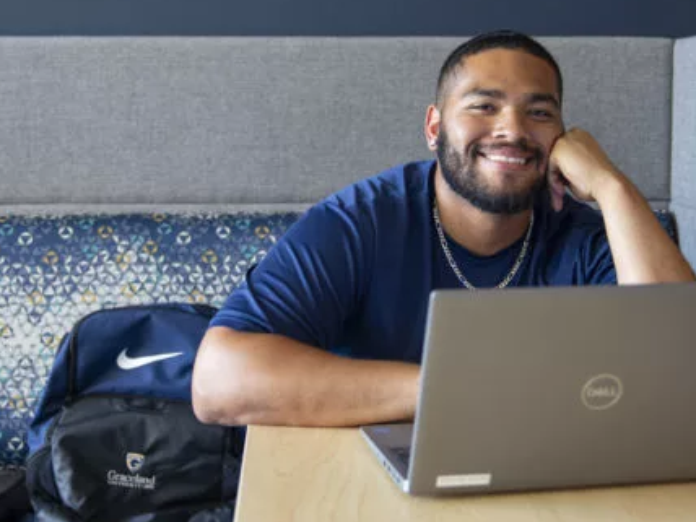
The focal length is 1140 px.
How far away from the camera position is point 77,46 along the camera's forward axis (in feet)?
7.15

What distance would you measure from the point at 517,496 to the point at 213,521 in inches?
32.7

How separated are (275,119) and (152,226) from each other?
315 mm

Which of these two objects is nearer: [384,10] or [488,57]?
[488,57]

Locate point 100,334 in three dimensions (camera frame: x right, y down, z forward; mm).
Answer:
(-425, 125, 1961)

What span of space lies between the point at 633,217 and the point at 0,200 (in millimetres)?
1229

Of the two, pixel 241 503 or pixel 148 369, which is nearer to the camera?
pixel 241 503

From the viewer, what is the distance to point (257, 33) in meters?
2.46

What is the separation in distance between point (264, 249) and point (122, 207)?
30cm

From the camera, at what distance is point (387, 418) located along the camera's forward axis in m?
1.37

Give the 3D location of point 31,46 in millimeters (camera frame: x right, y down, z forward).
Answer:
(-603, -410, 2177)

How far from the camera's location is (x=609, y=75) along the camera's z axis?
2219 mm

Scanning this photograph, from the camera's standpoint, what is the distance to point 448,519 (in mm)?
1071

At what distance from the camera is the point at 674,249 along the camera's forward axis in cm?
162

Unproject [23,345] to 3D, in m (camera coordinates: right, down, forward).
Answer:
(-0.60, 0.16, 2.11)

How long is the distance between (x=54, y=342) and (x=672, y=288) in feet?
4.46

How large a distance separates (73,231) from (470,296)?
4.26 feet

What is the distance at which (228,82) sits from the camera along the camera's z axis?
2.19m

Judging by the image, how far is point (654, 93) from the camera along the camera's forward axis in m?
2.23

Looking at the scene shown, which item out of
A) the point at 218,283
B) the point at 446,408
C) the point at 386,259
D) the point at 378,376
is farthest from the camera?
the point at 218,283

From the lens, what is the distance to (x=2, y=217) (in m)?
2.18

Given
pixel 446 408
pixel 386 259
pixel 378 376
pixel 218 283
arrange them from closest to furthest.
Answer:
pixel 446 408
pixel 378 376
pixel 386 259
pixel 218 283

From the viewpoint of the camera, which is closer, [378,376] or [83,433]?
[378,376]
